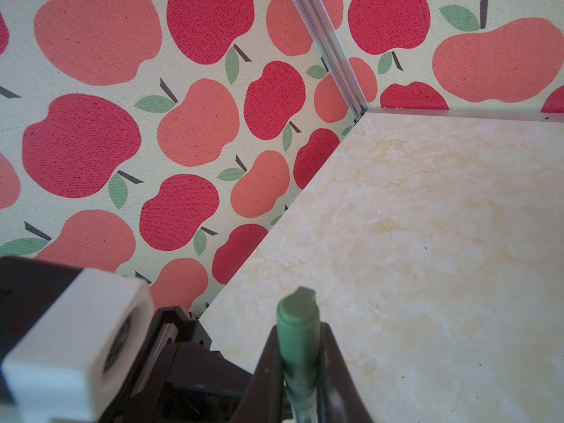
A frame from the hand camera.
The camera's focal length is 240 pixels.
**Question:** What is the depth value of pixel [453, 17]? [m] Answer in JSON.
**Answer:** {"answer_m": 0.355}

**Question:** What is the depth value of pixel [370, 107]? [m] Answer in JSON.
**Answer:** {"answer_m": 0.670}

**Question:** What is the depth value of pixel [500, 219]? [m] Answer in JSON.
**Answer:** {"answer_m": 0.304}

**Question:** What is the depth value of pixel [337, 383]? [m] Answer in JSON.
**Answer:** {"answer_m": 0.064}

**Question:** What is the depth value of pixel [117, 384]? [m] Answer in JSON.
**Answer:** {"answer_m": 0.088}

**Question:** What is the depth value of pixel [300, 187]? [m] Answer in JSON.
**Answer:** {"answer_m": 0.703}

